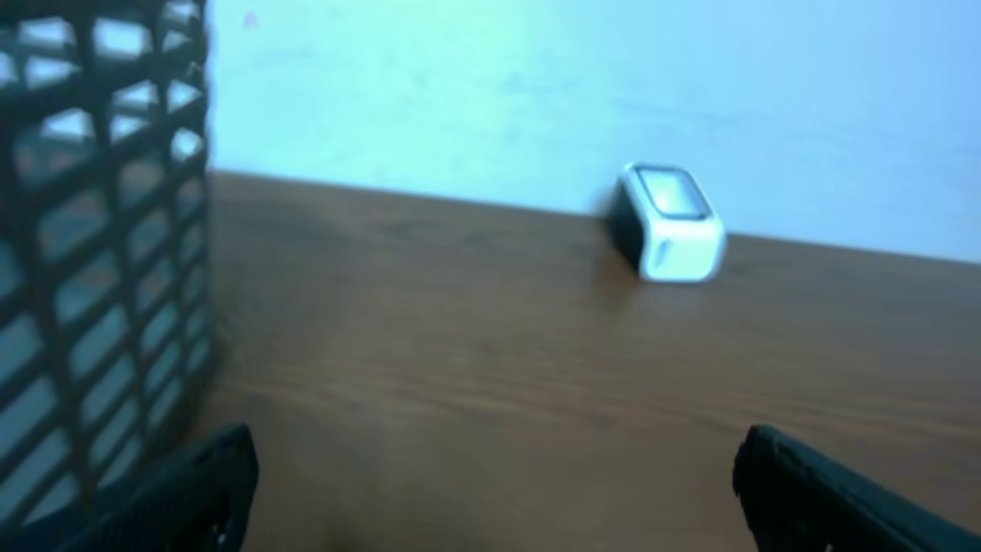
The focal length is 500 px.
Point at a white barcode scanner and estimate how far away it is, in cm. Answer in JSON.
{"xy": [662, 220], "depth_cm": 49.7}
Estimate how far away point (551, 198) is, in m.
0.631
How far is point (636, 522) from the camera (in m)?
0.281
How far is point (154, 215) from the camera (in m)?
0.193
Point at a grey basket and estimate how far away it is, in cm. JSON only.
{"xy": [131, 278], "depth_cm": 18.4}
